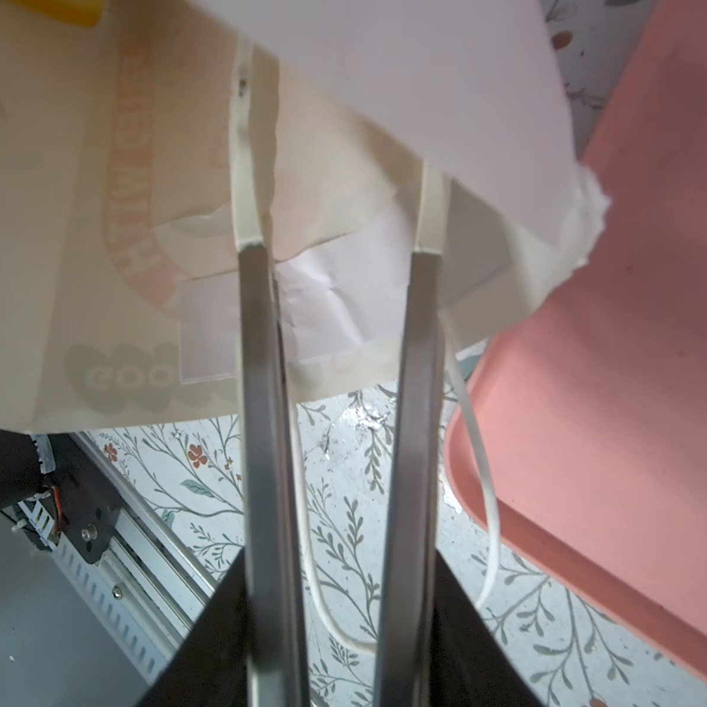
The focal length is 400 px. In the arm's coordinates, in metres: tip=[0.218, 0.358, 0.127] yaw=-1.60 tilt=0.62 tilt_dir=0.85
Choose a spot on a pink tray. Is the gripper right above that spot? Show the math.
Pink tray: at (697, 307)
Where the gripper would land: (435, 449)
Gap right in the picture ≈ 0.088 m
Gap up in the picture ≈ 0.059 m
Picture right, in the arm's axes = (cos(yaw), sin(yaw)) = (cos(-1.60), sin(-1.60)) = (-0.029, -1.000)
Picture up, in the arm's axes = (-sin(yaw), cos(yaw)) = (1.000, -0.029)
Move = gap right * picture right + gap up * picture up = 0.088 * (-0.029, -1.000) + 0.059 * (1.000, -0.029) = (0.056, -0.090) m
New position = tip + move = (0.218, 0.358) + (0.056, -0.090) = (0.274, 0.268) m
Length of the move = sqrt(0.056^2 + (-0.090)^2) = 0.106 m
Lined up (within 0.02 m)? 0.106 >= 0.02, so no
